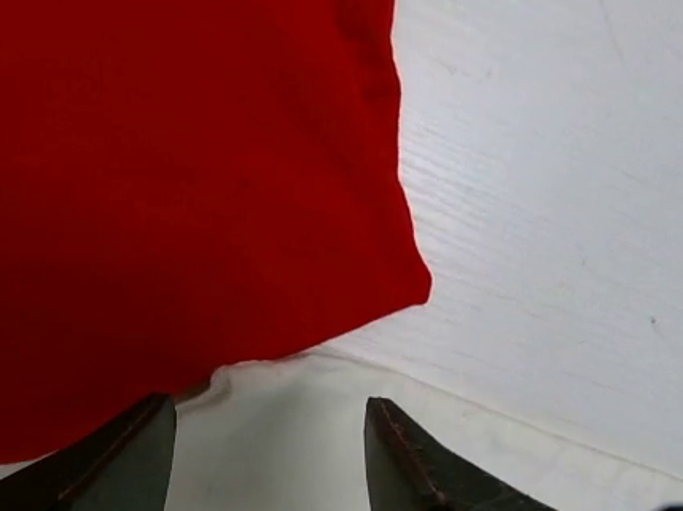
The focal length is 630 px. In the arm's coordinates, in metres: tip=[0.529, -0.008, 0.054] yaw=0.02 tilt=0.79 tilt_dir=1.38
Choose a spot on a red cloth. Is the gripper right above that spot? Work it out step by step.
Red cloth: pixel (94, 179)
Where the gripper would land: (246, 381)
Gap right in the image ≈ -0.037 m
Gap up in the image ≈ 0.054 m
Image right, in the arm's axes = (cos(yaw), sin(yaw)) = (cos(0.02), sin(0.02)) = (1.000, 0.020)
Image up, in the arm's axes = (-sin(yaw), cos(yaw)) = (-0.020, 1.000)
Move = gap right · image right + gap up · image up = -0.037 · (1.000, 0.020) + 0.054 · (-0.020, 1.000) = (-0.038, 0.053) m
Goal = tip + move = (0.529, -0.008) + (-0.038, 0.053) = (0.491, 0.045) m
Distance to move = √((-0.038)² + 0.053²) = 0.065 m
Lined up (within 0.02 m)? 0.065 ≥ 0.02, so no
